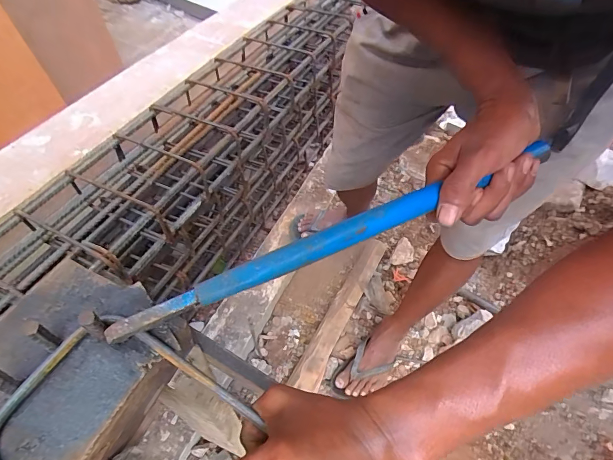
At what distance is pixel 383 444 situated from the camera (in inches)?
9.42

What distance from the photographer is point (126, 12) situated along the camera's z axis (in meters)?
2.275

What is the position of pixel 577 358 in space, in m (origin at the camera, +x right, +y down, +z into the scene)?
(0.166, 0.079, 0.223)

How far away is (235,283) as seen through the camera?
0.902 ft

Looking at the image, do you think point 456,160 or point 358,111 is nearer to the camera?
point 456,160

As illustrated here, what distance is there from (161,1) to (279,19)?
1451mm

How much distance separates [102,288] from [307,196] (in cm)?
106.3

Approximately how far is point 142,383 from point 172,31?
7.713ft

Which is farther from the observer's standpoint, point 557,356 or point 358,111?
point 358,111

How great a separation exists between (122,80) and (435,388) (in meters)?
1.170

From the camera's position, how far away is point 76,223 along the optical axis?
2.658ft

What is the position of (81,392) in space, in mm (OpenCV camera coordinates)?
(-157, 114, 257)

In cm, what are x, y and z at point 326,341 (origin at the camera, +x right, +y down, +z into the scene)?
(5.6, 31.7, 103.5)

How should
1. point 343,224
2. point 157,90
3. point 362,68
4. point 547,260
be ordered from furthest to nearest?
point 547,260
point 157,90
point 362,68
point 343,224

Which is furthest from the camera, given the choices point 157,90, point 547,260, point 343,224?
point 547,260

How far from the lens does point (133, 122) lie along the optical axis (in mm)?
904

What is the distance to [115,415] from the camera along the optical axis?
25.4 cm

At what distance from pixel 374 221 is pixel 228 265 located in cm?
93.0

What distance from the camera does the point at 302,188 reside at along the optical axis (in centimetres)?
138.2

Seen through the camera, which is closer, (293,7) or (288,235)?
(288,235)

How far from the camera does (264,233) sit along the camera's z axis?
127.0cm

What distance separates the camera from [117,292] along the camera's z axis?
304 millimetres

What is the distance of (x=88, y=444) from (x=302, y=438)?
5.59 inches
